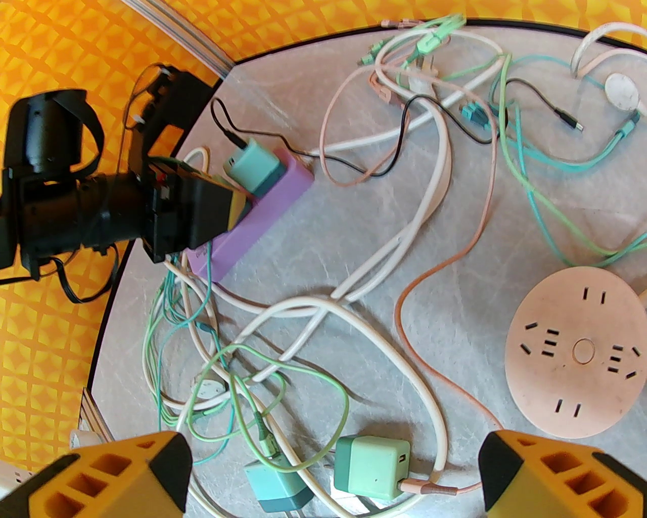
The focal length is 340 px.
Operator: Suppose the purple power strip seen at (x=230, y=247) and the white adapter seen at (x=576, y=346) trade spots. Would the purple power strip seen at (x=230, y=247) then be the one farther left in the image?
Options: no | yes
Robot: no
Operator: If the white adapter seen at (x=576, y=346) were moved to exactly where the purple power strip seen at (x=230, y=247) is, would it look smaller in the photo?
Options: no | yes
Robot: yes
Operator: Which side of the gripper, from the camera's view, would a correct description put the purple power strip seen at (x=230, y=247) on, left or right?
Options: right | left
Robot: left
Operator: If the purple power strip seen at (x=230, y=247) and the white adapter seen at (x=576, y=346) were slid sideways until both sat on one line of sight from the camera, which would be hidden behind the other, the purple power strip seen at (x=230, y=247) or the white adapter seen at (x=576, y=346)?
Options: the purple power strip | the white adapter
Robot: the purple power strip
